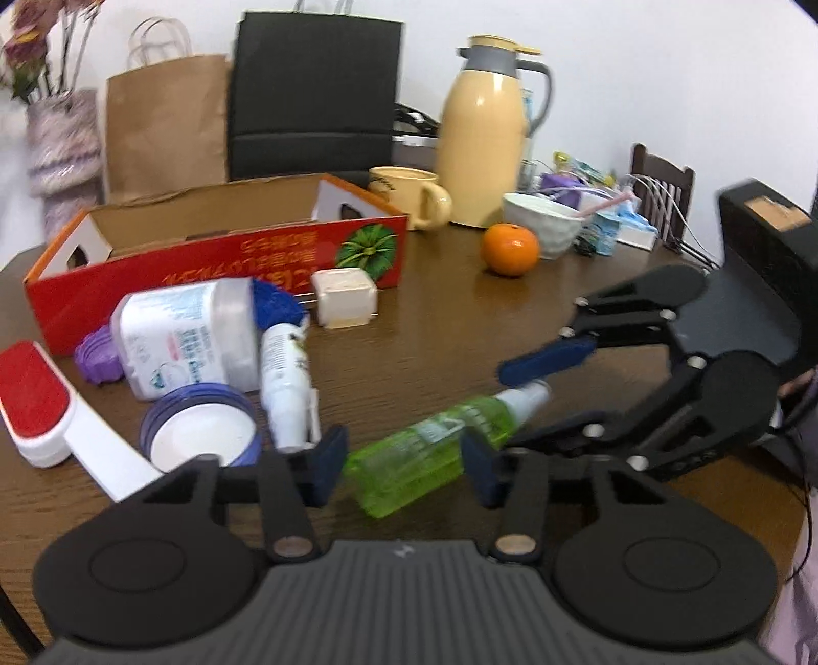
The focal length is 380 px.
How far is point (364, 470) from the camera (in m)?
0.15
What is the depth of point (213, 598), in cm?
4.2
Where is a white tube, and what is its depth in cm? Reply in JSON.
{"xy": [287, 384], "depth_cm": 19.4}
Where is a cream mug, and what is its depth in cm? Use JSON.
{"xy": [409, 195], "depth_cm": 48.4}
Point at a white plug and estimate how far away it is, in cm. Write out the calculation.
Pixel: (345, 297)
Edges: (316, 301), (377, 293)
Size in the image = sqrt((377 - 316)**2 + (301 - 293)**2) = 62 px
Real size ~ 4.6 cm
Distance = focal length * real size / size in the image = 380 * 4.6 / 62 = 28.2 cm
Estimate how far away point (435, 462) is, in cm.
15.8
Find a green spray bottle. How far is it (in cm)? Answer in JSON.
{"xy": [435, 450], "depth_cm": 15.9}
